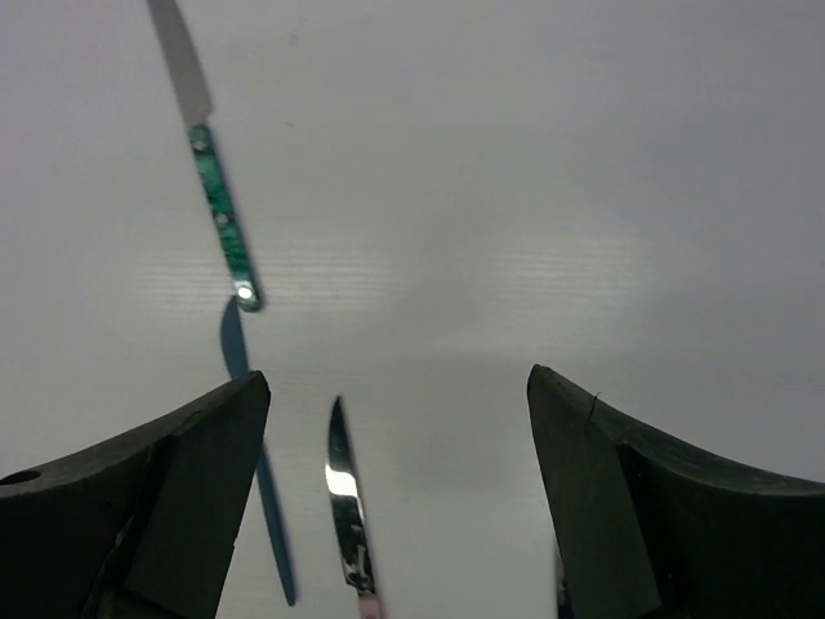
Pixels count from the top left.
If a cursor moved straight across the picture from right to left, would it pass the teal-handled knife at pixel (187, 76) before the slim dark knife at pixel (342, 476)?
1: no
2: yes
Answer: 1
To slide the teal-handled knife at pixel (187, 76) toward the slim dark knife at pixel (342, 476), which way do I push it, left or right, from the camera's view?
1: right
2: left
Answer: 1
